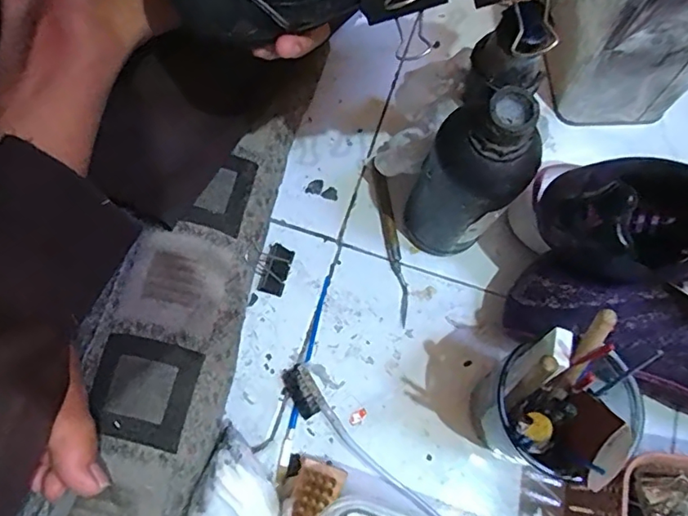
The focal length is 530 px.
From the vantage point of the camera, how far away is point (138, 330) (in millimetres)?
383

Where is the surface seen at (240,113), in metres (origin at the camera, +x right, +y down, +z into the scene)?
(-0.084, -0.119, 0.436)

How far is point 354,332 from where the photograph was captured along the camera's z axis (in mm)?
440

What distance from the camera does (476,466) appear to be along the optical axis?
0.407m

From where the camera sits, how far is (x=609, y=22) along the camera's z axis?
0.398m

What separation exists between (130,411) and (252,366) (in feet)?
0.318

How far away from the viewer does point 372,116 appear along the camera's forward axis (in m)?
0.503

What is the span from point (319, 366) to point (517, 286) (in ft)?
0.544

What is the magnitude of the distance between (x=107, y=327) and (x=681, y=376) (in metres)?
0.402

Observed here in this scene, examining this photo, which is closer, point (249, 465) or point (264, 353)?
point (249, 465)

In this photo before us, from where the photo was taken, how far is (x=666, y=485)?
39.5cm

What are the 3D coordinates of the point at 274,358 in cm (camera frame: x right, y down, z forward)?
(-5.6, 8.1, 42.9)

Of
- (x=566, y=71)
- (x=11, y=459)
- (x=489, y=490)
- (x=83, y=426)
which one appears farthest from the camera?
(x=566, y=71)

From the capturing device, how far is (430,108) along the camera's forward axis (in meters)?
0.423

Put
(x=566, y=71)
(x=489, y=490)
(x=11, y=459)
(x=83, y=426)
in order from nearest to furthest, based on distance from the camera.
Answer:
(x=11, y=459) → (x=83, y=426) → (x=489, y=490) → (x=566, y=71)

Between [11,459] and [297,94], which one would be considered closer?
[11,459]

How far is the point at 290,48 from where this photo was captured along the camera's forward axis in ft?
0.960

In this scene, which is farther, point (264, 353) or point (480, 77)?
point (264, 353)

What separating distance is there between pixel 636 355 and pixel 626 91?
229mm

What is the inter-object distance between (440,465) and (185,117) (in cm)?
32.8

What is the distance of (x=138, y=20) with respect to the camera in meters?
0.355

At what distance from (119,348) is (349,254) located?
0.641ft

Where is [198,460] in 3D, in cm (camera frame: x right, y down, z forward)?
(-10.0, 13.9, 36.6)
